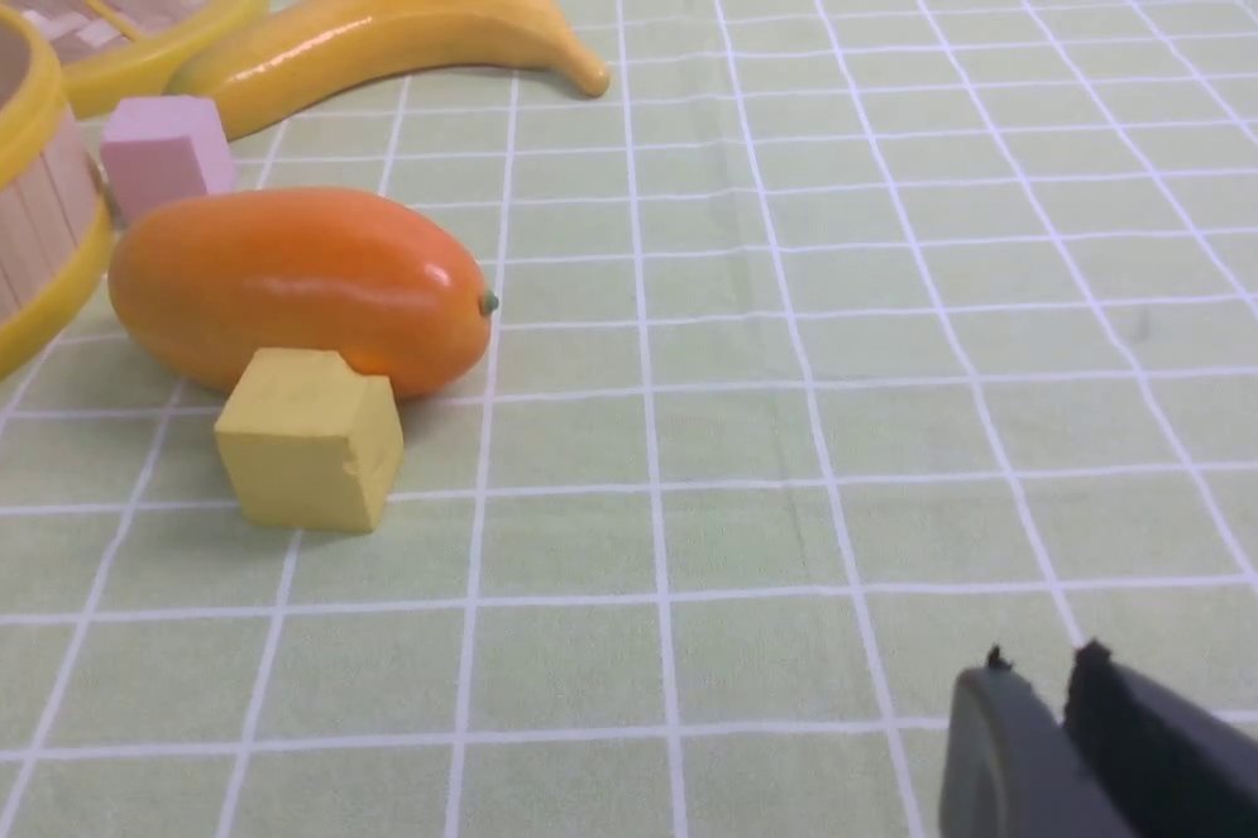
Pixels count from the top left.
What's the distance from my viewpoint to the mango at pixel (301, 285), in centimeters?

Approximately 30.7 centimeters.

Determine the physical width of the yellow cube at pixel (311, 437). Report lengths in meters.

Approximately 0.051 meters.

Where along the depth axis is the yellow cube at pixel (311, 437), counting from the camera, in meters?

Approximately 0.286 meters.

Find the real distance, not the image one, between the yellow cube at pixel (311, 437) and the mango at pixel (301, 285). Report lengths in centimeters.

Approximately 4.7 centimeters.

